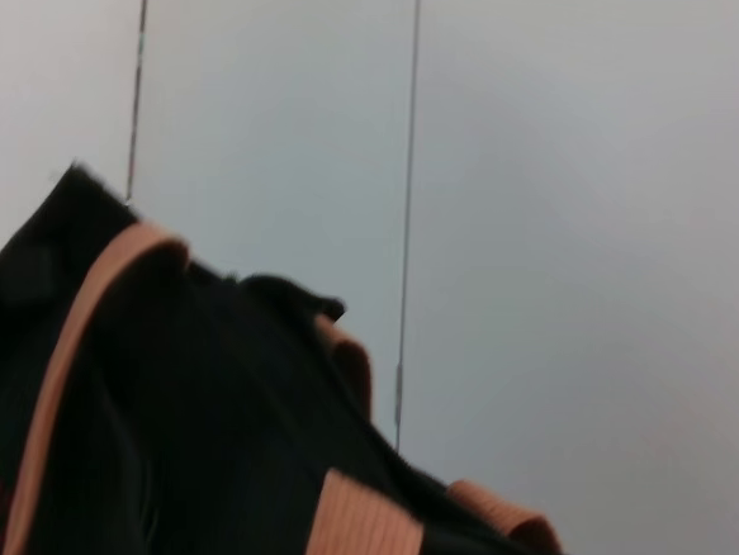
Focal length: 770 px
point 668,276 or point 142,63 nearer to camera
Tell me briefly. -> Between point 668,276 and point 142,63, the one closer to the camera is point 668,276.
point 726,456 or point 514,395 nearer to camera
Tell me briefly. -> Between point 726,456 and point 514,395, the one closer to the camera is point 726,456.
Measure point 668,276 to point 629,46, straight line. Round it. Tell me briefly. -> The distance separating point 668,276 and point 629,46 is roughly 0.15 metres.
